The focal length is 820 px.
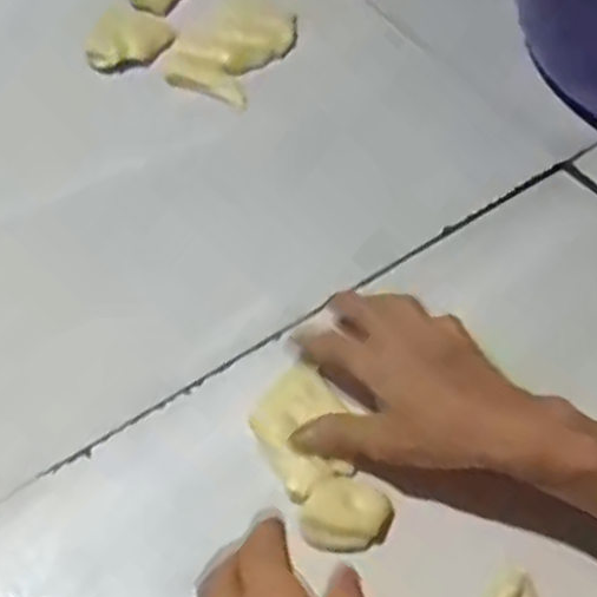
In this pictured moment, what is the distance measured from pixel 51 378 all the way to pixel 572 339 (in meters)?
0.395

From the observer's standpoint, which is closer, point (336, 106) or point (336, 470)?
point (336, 470)

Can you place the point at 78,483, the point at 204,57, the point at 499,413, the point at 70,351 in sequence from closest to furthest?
the point at 499,413 → the point at 78,483 → the point at 70,351 → the point at 204,57

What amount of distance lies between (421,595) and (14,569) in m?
0.236

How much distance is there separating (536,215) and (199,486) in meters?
0.321

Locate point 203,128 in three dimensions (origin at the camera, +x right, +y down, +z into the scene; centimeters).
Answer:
(-7.8, -13.9, 70.5)

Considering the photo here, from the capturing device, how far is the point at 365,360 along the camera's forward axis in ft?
1.519

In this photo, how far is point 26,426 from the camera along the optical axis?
56.3cm

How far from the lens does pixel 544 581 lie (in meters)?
0.433

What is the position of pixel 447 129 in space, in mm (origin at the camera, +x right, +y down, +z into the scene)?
(113, -126, 627)

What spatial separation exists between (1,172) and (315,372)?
0.397 metres

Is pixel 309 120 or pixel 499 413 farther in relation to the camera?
pixel 309 120

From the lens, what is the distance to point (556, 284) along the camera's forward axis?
0.628m

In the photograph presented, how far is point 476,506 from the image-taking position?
451 millimetres

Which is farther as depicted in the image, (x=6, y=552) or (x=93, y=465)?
(x=93, y=465)

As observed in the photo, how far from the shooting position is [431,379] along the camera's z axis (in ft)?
1.424

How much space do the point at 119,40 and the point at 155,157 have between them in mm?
94

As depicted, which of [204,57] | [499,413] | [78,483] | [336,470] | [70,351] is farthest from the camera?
[204,57]

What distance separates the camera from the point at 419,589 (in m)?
0.436

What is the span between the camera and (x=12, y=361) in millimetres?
605

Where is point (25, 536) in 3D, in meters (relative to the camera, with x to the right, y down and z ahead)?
(-0.163, 0.142, 0.487)

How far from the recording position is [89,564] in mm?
495

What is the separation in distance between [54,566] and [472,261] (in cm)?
38.5
